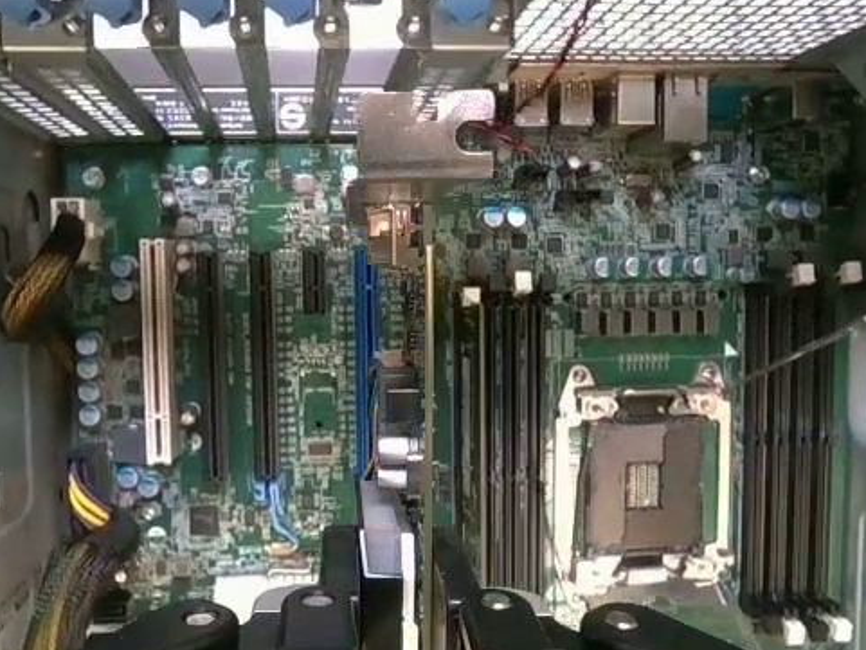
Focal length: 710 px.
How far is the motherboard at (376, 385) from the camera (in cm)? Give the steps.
Actual span ≈ 31.3 cm
Edges: (75, 378), (840, 397)
Apparent span = √((840 - 75)² + (397 - 378)²) = 765 px
Distance = focal length · actual span / apparent span = 710 · 31.3 / 765 = 29.0 cm
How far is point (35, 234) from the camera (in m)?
0.262
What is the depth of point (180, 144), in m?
0.278
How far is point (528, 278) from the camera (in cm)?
26.9
